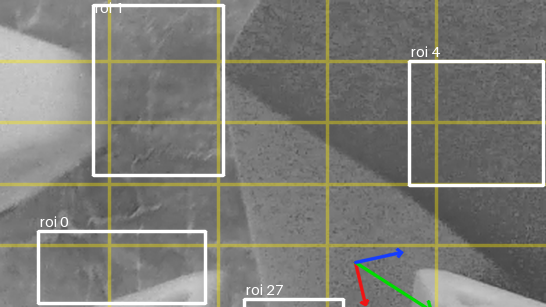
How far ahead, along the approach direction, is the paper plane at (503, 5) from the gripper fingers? around 4.7 centimetres
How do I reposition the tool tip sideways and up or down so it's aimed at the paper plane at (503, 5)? right 3.9 centimetres and up 3.5 centimetres
